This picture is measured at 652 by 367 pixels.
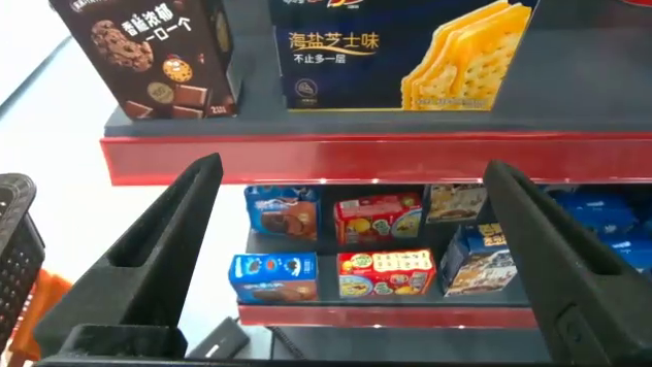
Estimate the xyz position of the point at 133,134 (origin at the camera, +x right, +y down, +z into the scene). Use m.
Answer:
(-0.141, -0.036, 0.248)

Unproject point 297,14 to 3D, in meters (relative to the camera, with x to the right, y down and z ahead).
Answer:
(-0.017, -0.101, 0.203)

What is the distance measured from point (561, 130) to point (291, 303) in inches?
17.21

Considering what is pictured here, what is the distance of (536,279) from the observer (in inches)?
3.76

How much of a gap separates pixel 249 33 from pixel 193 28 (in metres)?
0.130

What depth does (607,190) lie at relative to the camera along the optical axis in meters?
0.514

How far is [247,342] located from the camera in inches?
35.91

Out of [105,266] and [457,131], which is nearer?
[105,266]

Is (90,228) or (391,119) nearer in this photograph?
(391,119)

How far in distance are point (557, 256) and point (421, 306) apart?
483mm

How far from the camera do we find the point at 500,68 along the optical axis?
0.222 meters

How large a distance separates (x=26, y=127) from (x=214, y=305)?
1.401 meters

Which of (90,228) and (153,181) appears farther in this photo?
(90,228)

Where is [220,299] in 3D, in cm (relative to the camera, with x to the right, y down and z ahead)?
(-31.9, 35.2, 101.6)

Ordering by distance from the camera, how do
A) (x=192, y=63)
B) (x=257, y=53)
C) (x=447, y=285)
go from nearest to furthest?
(x=192, y=63)
(x=257, y=53)
(x=447, y=285)

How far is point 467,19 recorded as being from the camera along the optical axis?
199 millimetres

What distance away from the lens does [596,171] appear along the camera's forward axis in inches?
9.77

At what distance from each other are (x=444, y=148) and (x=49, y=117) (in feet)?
6.661

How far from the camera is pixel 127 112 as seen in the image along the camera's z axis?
0.825ft

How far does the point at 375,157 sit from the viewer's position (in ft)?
0.811

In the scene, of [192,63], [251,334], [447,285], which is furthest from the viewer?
[251,334]

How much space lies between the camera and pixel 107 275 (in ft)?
0.248

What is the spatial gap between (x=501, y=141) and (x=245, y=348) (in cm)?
88.9
